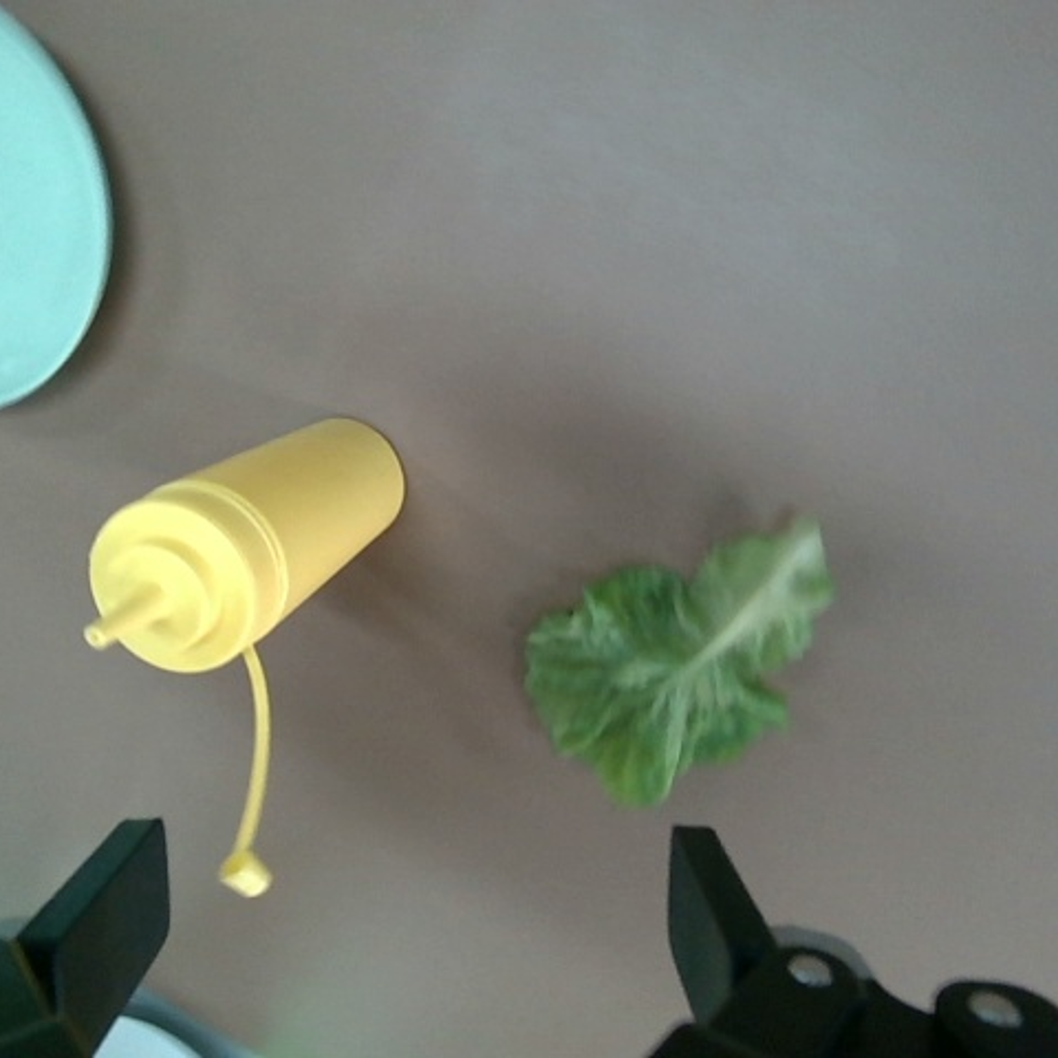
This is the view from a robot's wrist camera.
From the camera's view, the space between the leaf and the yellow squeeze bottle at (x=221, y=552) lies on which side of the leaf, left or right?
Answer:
Left
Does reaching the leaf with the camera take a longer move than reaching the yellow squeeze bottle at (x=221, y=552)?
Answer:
Yes
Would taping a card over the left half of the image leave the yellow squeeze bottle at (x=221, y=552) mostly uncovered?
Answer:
No
